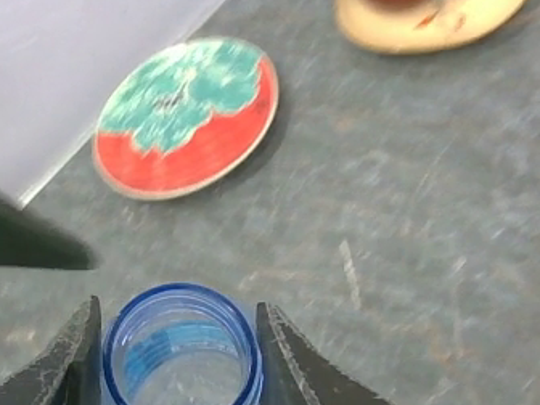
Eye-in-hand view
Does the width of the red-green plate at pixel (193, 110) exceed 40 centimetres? no
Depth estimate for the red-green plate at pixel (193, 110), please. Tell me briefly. Measured from the camera, the red-green plate at pixel (193, 110) is 28.0 inches away.
